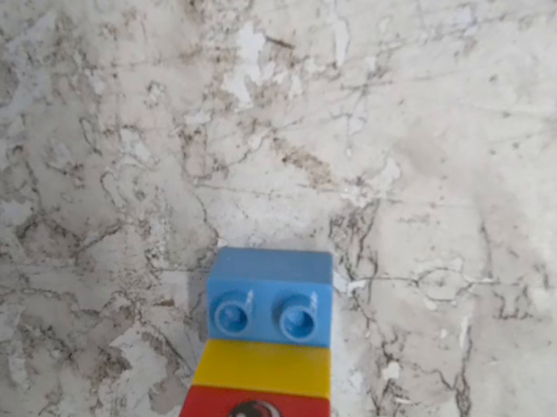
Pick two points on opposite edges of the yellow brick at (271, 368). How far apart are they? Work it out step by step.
True span ≈ 2.9 cm
Endpoints: (200, 361), (330, 374)
Apparent span = √((330 − 200)² + (374 − 361)²) = 131 px
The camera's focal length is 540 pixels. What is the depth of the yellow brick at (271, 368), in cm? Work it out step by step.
Depth = focal length × true span ÷ apparent span = 540 × 2.9 ÷ 131 = 12.0 cm
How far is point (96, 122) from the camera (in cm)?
15.0
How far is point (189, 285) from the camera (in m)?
0.162
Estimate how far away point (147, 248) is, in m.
0.161
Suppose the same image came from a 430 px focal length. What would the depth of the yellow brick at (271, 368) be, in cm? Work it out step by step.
Depth = focal length × true span ÷ apparent span = 430 × 2.9 ÷ 131 = 9.5 cm
